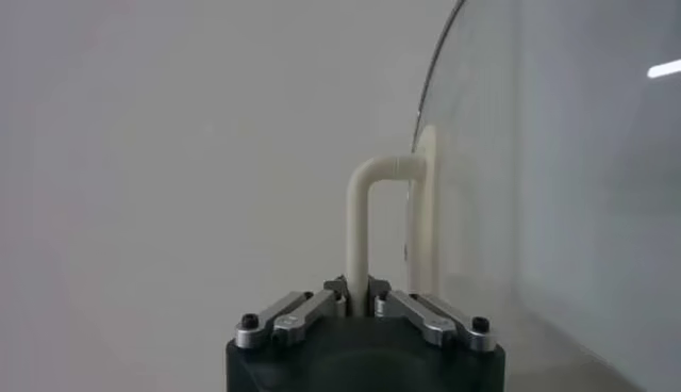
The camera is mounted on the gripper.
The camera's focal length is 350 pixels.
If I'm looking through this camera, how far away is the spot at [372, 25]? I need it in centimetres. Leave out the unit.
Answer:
50.6
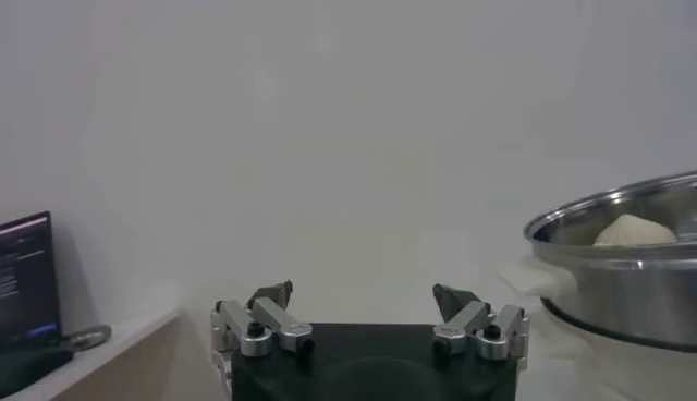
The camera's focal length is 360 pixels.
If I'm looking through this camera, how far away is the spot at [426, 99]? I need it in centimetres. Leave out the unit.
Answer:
62.1
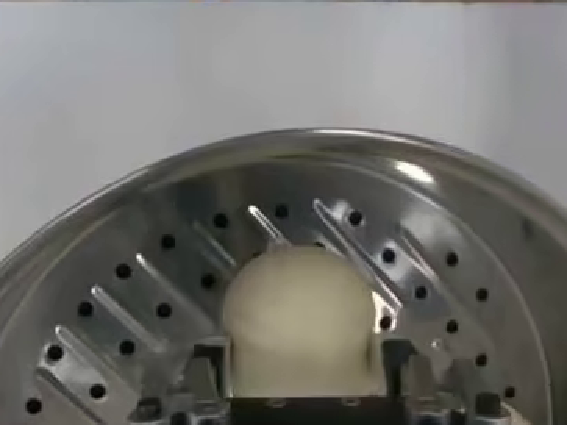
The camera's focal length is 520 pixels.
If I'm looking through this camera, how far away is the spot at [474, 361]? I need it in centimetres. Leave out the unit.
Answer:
25.6
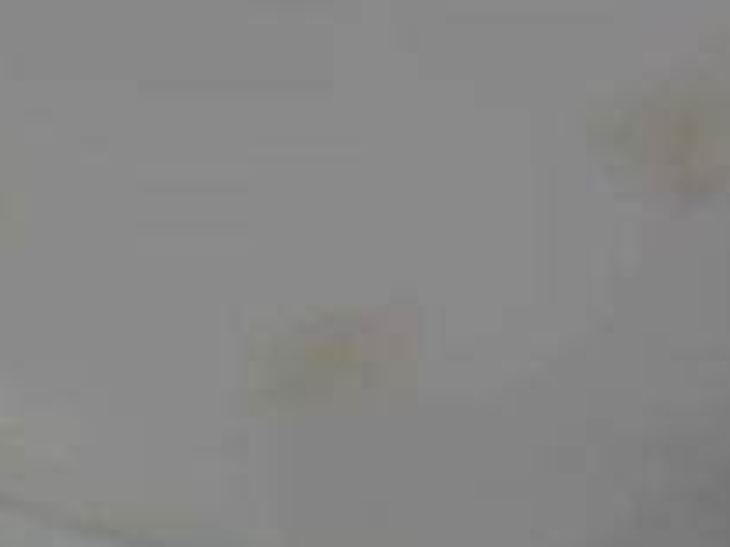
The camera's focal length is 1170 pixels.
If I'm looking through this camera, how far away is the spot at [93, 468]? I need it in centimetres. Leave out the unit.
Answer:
66.0
